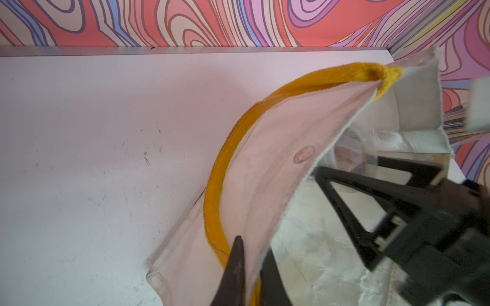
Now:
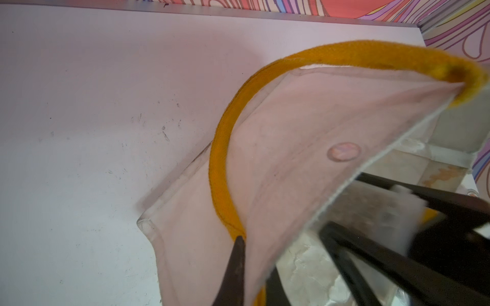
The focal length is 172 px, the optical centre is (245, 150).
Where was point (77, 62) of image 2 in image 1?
[69, 101]
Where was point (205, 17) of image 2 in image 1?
[187, 56]
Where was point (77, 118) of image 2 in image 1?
[64, 151]
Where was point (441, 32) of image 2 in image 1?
[409, 52]
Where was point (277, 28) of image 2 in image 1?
[254, 60]
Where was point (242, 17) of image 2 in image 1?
[222, 53]
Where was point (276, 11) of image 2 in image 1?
[252, 45]
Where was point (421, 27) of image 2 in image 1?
[390, 49]
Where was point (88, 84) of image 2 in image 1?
[78, 119]
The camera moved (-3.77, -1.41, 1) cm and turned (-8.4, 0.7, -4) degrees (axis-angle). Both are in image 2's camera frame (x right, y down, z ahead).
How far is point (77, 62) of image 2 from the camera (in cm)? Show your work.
Match in image 1: (69, 101)
Lens distortion: small, but non-square pixels can throw off triangulation
Estimated depth ~ 25.8 cm
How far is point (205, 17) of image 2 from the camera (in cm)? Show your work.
Match in image 1: (187, 56)
Lens distortion: small, but non-square pixels can throw off triangulation
Estimated depth ~ 33.9 cm
